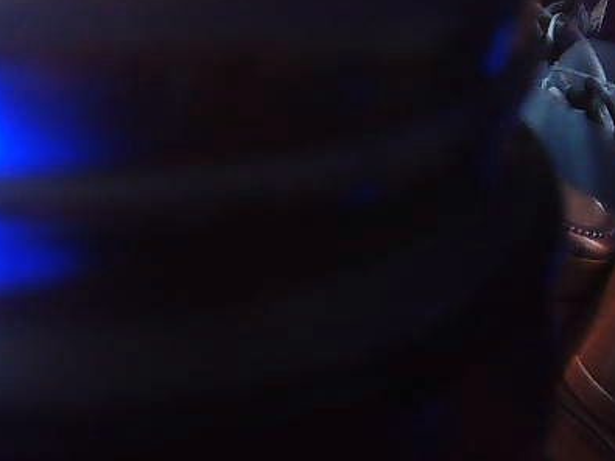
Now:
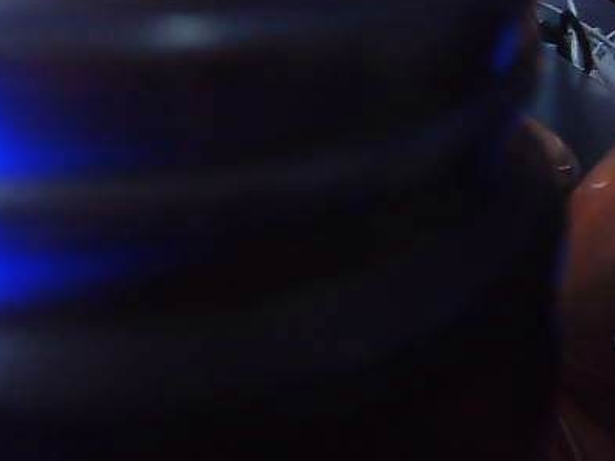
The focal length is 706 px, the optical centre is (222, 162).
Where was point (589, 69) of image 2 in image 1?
out of view
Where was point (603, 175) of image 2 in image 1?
out of view
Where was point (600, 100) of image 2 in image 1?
out of view
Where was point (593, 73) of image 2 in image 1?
out of view
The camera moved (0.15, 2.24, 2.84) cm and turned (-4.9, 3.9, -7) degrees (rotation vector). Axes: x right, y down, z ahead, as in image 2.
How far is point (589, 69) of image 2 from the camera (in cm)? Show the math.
Same point in image 1: out of view, so can't triangulate
Depth by eye ≈ 37.3 cm
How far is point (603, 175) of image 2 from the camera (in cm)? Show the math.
Same point in image 1: out of view, so can't triangulate
Depth by eye ≈ 29.6 cm
